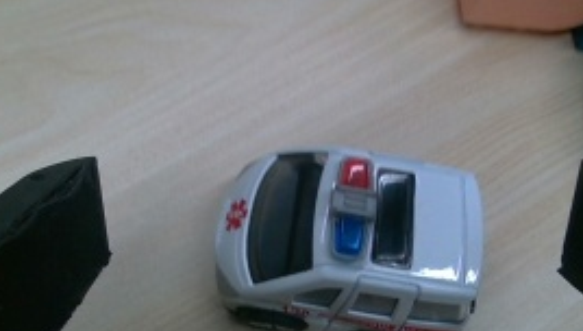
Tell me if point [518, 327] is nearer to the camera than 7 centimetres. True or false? false
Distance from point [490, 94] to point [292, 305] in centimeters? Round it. 10 centimetres
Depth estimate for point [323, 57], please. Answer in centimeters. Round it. 16 centimetres
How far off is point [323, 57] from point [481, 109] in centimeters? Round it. 6 centimetres
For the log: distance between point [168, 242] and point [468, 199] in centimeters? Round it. 8 centimetres
